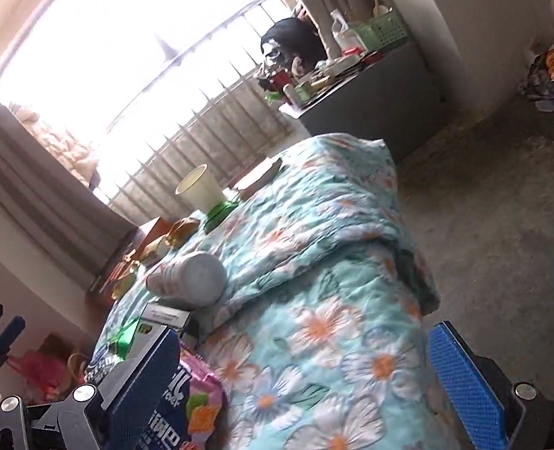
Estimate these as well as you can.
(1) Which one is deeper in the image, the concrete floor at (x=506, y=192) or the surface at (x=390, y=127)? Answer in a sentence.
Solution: Seen from the camera, of the surface at (x=390, y=127) and the concrete floor at (x=506, y=192) the further one is the surface at (x=390, y=127).
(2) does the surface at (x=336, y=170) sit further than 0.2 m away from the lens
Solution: yes
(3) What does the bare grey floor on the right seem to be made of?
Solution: It seems to be made of concrete.
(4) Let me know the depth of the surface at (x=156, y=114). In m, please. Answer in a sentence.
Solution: The depth of the surface at (x=156, y=114) is 2.243 m.
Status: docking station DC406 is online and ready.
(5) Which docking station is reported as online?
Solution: DC406
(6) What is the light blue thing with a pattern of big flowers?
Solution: A floral cloth
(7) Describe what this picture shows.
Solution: A tilted view of a cluttered table by a bright barred window, with parts of a gripper at the lower edges and a grey floor to the right.
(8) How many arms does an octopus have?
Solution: Eight
